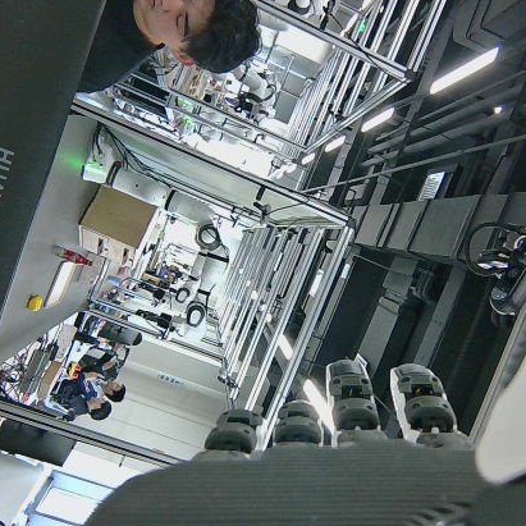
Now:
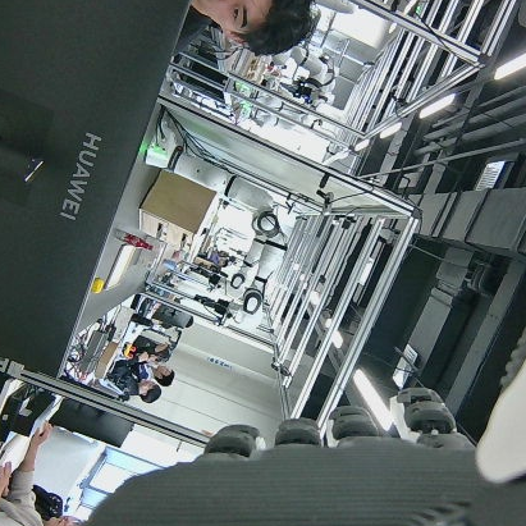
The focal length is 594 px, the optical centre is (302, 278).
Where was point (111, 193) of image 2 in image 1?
[26, 205]
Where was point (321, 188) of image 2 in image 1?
[258, 200]
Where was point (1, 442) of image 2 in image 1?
out of view
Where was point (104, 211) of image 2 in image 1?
[19, 222]
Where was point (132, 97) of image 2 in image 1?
[43, 113]
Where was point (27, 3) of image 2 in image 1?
out of view
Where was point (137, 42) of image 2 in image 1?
[47, 61]
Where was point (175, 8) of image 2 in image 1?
[83, 29]
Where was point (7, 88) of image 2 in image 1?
out of view
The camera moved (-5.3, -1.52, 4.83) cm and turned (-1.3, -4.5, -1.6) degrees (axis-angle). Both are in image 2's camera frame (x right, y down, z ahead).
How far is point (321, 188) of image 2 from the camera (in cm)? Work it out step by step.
Match in image 1: (258, 200)
Lens distortion: small
Without the rotation = (258, 200) rotated by (1.3, 4.5, 1.6) degrees = (307, 186)
Shift in x = 307 − 321 = -14 px
Pixels from centre = 307 − 302 = 5 px
Depth = (focal length × move right − pixels from centre × move ahead) / shift = (594 × (-5.3) − 5 × 4.83) / (-14) = (-3148.2 − 24.15) / (-14) = -3172.35 / (-14) = 226.6 cm
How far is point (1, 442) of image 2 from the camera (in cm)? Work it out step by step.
Match in image 1: out of view, so can't triangulate
Estimated depth ≈ 229.6 cm
